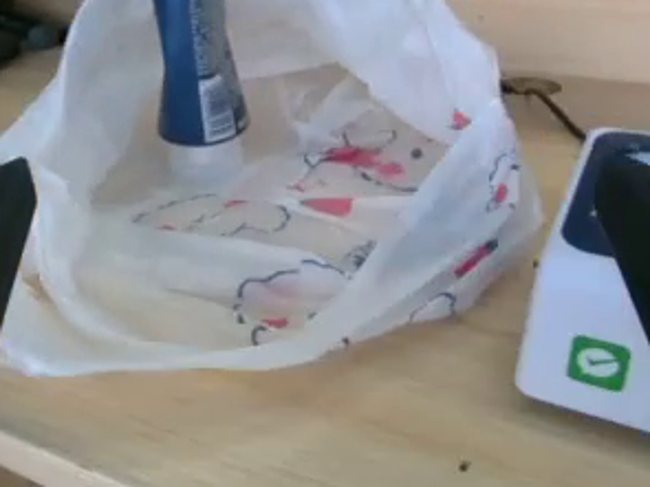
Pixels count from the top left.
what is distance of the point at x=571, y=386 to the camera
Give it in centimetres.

26.2 centimetres

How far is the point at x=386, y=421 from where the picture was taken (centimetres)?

26.7 centimetres

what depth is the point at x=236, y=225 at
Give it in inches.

15.1 inches

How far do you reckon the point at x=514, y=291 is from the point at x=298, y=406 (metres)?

0.115 metres

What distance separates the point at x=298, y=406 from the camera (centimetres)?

27.2 centimetres

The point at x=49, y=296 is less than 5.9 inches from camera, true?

no

